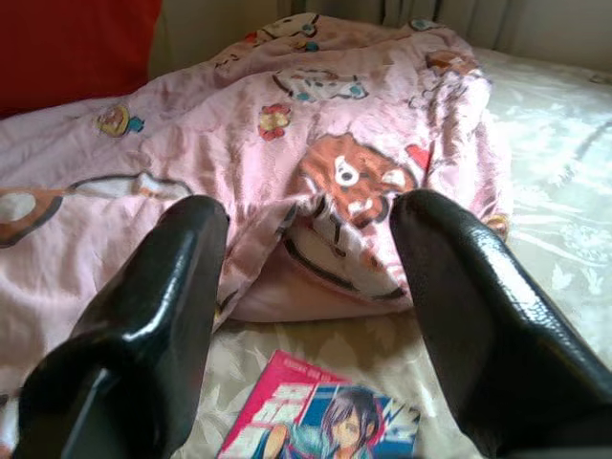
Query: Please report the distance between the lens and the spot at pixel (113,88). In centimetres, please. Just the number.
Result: 71.4
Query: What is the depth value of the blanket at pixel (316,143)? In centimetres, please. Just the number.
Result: 65.0
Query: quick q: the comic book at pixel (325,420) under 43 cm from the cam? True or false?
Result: True
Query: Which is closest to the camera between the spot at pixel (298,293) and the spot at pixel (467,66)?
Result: spot at pixel (298,293)
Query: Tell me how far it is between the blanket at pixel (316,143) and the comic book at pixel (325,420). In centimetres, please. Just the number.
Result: 44.1
